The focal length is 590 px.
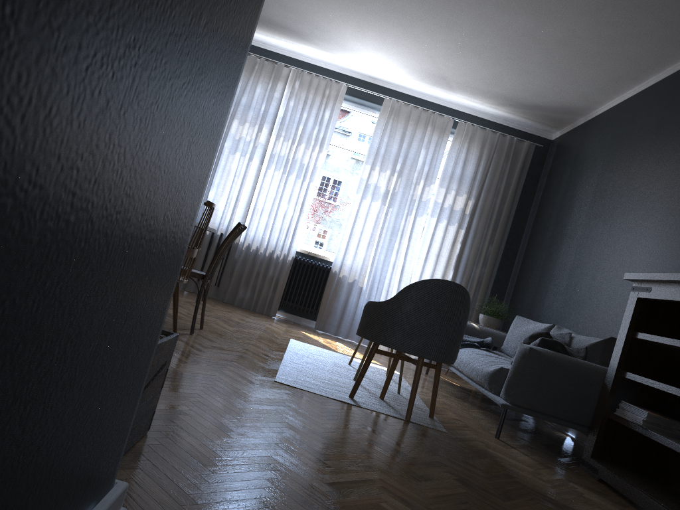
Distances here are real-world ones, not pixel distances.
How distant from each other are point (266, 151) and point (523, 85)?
2.81 metres

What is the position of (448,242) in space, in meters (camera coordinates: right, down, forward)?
(1.24, -0.25, 6.72)

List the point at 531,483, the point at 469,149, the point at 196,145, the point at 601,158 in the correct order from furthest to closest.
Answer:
1. the point at 469,149
2. the point at 601,158
3. the point at 531,483
4. the point at 196,145

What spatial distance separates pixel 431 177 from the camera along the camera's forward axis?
6707mm

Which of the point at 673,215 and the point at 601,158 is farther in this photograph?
the point at 601,158

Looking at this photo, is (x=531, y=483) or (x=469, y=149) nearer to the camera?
(x=531, y=483)

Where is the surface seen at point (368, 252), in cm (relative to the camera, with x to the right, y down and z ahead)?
(33, -13, 666)

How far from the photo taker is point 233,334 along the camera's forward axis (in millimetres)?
4478

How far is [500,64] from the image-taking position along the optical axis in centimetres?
551

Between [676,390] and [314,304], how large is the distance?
435 cm

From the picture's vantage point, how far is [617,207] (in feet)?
15.9

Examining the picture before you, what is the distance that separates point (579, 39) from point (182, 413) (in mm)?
4203

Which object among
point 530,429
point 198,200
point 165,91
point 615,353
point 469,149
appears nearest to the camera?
point 165,91

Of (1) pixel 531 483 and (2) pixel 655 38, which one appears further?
(2) pixel 655 38

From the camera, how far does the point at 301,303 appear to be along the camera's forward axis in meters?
6.85

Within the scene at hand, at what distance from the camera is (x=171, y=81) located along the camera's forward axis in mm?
864

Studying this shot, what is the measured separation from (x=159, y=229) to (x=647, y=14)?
13.8ft

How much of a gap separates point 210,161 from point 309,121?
5624 mm

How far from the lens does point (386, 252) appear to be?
21.9 feet

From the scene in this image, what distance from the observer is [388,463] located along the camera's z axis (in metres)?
2.34

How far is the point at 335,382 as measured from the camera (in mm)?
3752

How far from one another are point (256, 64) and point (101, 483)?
20.3 feet

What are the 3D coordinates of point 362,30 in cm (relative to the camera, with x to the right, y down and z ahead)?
(22, -226, 570)
